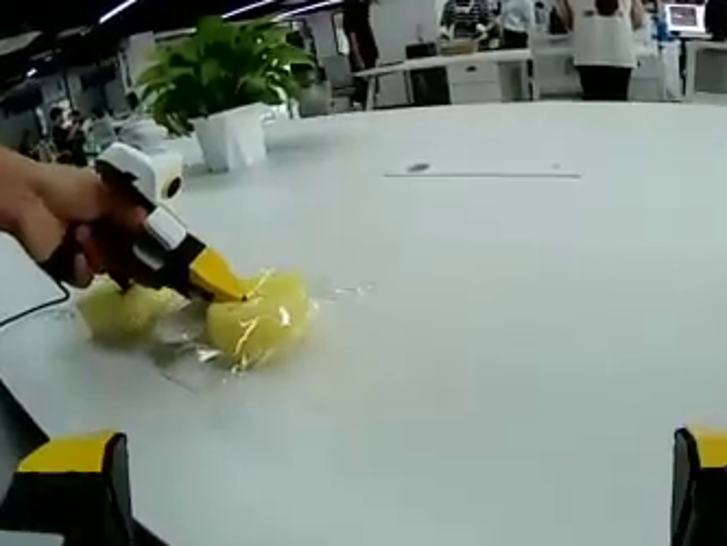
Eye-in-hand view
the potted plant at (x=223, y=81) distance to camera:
0.833 m.
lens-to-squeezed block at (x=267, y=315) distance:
0.323 m.
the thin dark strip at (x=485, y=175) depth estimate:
0.627 m.
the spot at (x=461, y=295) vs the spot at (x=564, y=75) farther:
The spot at (x=564, y=75).
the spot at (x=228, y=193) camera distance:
0.792 m.
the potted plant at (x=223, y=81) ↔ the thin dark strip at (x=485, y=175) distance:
0.556 m.
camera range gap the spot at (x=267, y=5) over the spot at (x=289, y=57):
4.460 m.
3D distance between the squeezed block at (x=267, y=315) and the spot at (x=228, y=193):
0.529 m.
